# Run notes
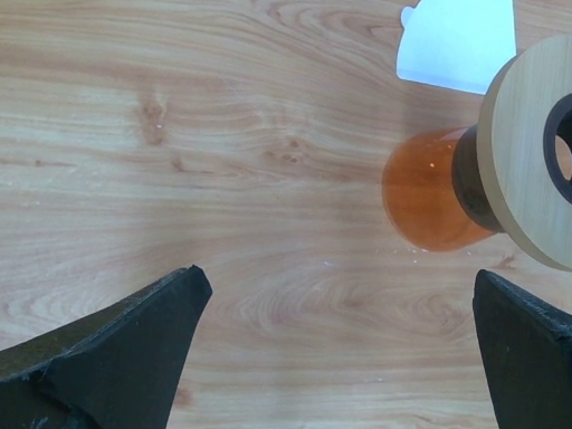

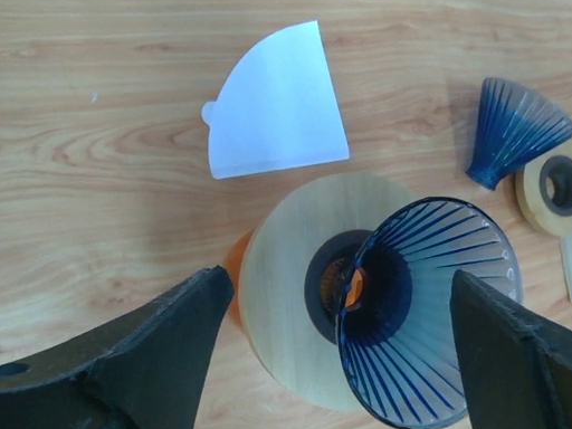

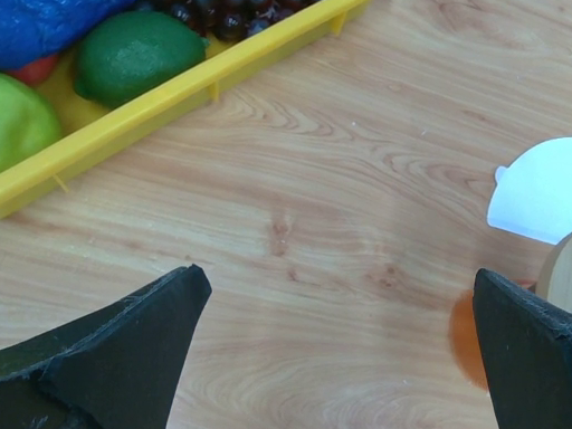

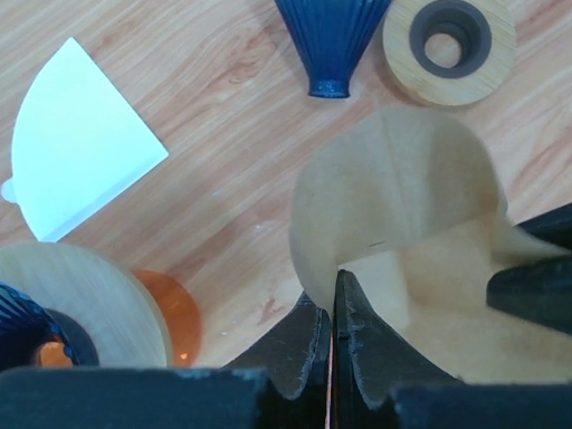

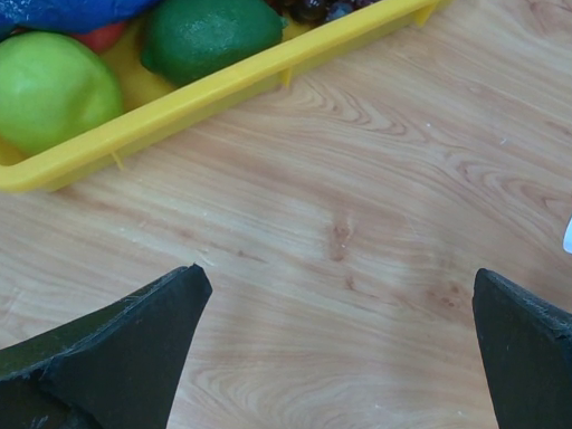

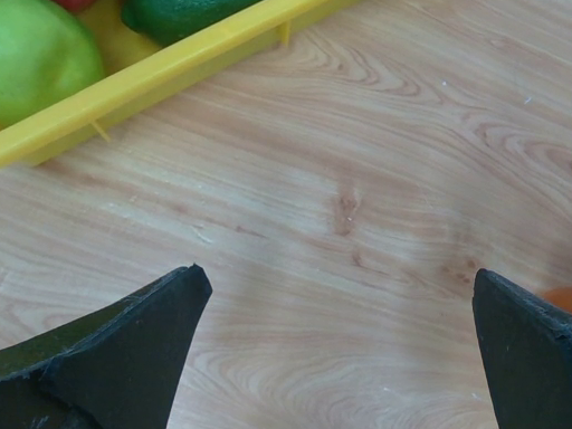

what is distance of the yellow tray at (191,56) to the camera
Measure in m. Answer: 0.254
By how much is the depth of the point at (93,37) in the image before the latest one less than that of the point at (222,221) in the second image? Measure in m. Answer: 0.070
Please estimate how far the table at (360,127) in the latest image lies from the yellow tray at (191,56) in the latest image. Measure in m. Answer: 0.120
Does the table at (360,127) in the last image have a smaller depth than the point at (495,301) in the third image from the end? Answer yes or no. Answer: No.
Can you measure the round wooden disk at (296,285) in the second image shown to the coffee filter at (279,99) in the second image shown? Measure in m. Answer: 0.201
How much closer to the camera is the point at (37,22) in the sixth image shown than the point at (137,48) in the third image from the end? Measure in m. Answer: 0.144
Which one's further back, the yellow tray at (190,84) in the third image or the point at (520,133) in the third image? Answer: point at (520,133) in the third image
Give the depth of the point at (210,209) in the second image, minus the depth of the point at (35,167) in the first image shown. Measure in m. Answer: 0.075
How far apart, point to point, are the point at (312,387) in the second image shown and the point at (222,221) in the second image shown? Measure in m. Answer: 0.168
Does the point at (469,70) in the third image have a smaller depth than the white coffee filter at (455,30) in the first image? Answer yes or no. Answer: No.
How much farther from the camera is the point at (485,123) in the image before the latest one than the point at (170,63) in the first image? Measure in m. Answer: 0.057
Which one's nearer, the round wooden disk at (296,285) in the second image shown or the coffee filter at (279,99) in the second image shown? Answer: round wooden disk
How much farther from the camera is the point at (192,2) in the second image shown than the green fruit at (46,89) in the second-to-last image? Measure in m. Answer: 0.114
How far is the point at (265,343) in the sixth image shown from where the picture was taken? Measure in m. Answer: 0.293
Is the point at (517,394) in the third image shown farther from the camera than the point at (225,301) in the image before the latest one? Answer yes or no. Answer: No.
